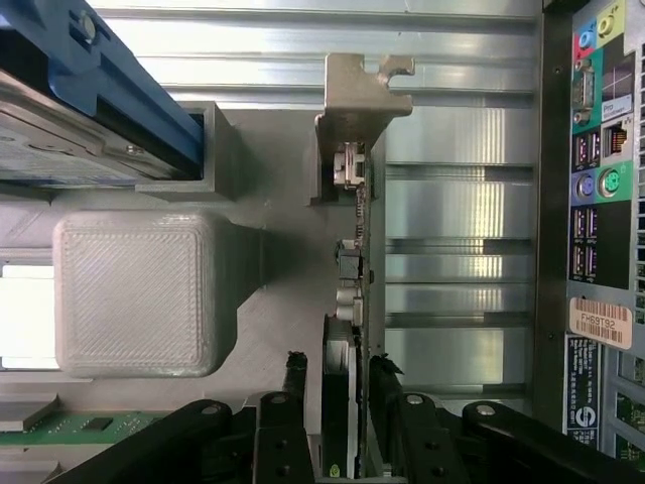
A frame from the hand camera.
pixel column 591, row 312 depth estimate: 182 mm
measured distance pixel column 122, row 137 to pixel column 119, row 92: 12 mm
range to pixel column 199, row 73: 210 mm
